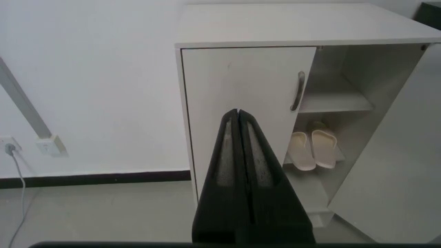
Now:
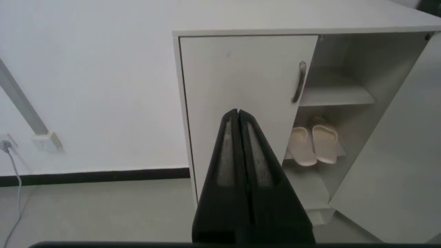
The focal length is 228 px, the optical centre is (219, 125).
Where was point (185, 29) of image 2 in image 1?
[187, 41]
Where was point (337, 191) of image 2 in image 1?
[336, 195]
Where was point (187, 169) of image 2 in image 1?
[188, 172]
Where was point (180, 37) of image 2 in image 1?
[182, 49]
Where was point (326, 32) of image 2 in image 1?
[324, 44]
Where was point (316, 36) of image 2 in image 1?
[314, 47]
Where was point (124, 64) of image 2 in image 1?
[127, 70]
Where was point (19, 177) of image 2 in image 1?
[23, 179]
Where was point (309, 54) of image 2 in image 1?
[307, 64]
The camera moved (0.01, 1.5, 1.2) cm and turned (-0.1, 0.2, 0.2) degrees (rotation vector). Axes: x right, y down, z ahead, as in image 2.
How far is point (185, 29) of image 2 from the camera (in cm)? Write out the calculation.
In image 1: (187, 41)
Lens distortion: small
Without the rotation = (187, 41) rotated by (0.1, -0.2, -0.2) degrees = (186, 41)
Shift in y = 41 - 29 = 12 px
Pixels from centre = 41 - 125 = -84 px
Depth = (focal length * move down - pixels from centre * move ahead) / shift = (228 * 1.5 - (-84) * 1.2) / 12 = (342 - (-100.8)) / 12 = 442.8 / 12 = 36.9 cm
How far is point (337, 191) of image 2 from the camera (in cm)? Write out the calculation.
In image 1: (336, 195)
Lens distortion: small
Without the rotation = (336, 195) rotated by (0.1, -0.2, -0.2) degrees = (335, 194)
Shift in y = 194 - 191 = 3 px, too small to triangulate
Depth ~ 77.9 cm
